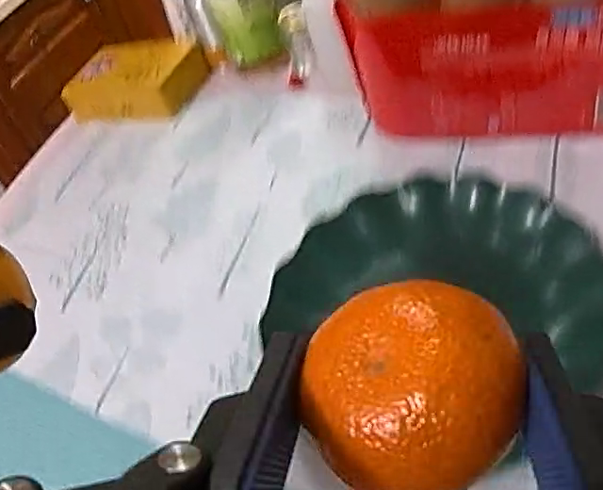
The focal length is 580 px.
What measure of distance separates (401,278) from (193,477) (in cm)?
34.8

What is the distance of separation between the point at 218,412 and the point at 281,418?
1.1 cm

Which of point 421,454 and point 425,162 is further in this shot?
point 425,162

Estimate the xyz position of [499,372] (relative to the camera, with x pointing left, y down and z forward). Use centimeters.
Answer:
(-3.6, 2.4, 10.0)

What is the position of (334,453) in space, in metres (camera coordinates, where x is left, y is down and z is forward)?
(-0.005, 0.040, 0.104)

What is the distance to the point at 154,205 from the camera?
0.564 metres

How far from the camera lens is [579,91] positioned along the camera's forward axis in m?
0.414

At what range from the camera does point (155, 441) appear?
1.304 feet

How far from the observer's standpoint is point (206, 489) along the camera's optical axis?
82 mm

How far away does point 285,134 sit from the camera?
1.893 feet

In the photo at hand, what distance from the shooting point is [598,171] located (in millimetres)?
429

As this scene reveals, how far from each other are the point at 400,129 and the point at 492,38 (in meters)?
0.136

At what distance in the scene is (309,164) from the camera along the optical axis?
1.758 feet

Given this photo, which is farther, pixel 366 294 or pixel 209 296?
pixel 209 296

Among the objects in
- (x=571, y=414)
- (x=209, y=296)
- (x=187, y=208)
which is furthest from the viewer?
(x=187, y=208)

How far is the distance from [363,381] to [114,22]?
1822mm

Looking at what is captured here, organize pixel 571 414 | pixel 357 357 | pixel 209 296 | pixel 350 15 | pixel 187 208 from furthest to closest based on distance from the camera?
pixel 187 208 → pixel 209 296 → pixel 350 15 → pixel 357 357 → pixel 571 414

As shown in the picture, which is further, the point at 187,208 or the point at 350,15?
the point at 187,208

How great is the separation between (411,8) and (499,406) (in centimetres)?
36.1

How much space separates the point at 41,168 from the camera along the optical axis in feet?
2.248

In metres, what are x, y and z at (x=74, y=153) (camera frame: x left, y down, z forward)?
(0.288, -0.108, 0.680)

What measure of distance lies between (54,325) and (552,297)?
0.427 meters

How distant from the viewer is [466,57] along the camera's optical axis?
1.353 ft
